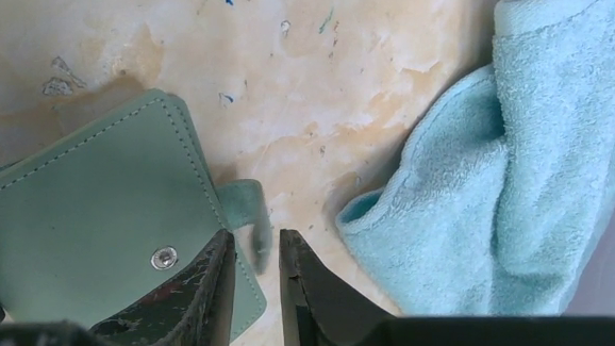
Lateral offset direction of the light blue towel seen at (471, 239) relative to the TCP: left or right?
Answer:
Should be right.
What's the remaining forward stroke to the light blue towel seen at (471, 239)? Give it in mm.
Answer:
60 millimeters ahead.
